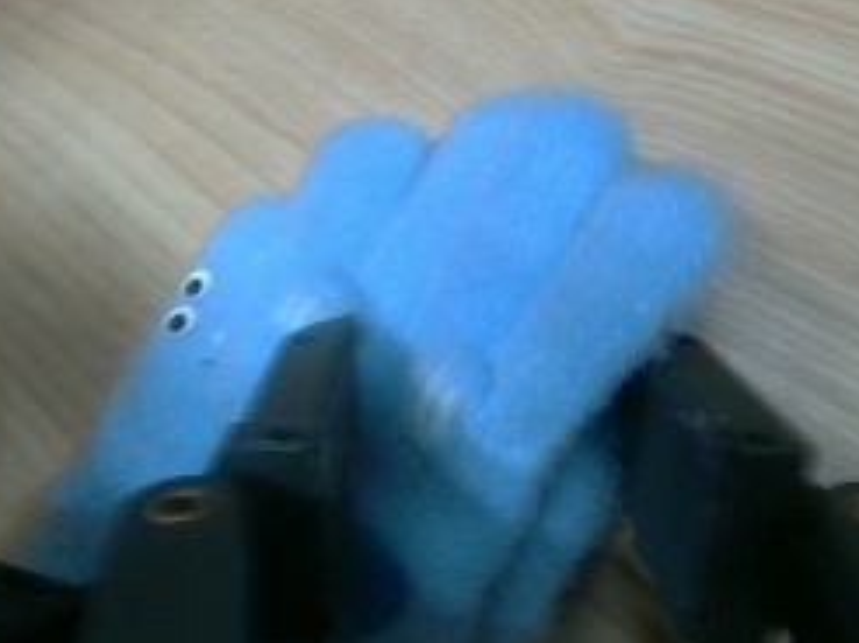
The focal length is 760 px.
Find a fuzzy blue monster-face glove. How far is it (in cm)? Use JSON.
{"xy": [508, 249], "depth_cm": 8.8}
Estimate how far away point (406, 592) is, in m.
0.09
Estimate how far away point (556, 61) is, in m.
0.14
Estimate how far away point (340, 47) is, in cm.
15.7
